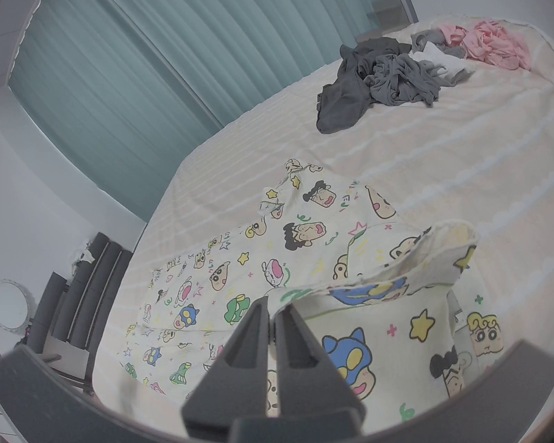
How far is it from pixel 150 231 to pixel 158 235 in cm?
13.2

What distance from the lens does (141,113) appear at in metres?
1.125

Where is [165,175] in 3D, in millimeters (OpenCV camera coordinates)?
(-1156, -462, 1627)

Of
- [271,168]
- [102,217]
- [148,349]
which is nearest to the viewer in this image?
[148,349]

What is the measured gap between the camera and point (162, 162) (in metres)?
1.512

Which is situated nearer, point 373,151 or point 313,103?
point 373,151

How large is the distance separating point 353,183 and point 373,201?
0.046 m

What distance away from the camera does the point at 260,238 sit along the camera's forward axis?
296mm

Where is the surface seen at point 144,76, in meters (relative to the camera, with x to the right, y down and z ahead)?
(-1.027, -1.116, 0.911)

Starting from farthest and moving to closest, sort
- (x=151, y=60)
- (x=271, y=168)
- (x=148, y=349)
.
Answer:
(x=151, y=60)
(x=271, y=168)
(x=148, y=349)

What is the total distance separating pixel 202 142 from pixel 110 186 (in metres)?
1.301

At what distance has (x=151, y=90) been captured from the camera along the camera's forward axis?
39.72 inches

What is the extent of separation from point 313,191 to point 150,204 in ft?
7.370

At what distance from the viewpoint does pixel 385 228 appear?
18.0 cm

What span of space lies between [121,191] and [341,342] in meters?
2.437

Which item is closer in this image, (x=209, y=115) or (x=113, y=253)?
(x=209, y=115)

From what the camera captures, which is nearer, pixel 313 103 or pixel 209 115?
pixel 313 103

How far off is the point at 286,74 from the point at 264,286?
4.813 ft

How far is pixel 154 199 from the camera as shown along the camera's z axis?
182.8 centimetres

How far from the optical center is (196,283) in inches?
12.86

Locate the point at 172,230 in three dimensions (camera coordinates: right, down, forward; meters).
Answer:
(-0.342, 0.036, 0.540)

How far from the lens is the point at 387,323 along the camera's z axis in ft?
0.474

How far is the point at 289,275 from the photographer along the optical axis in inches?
9.09
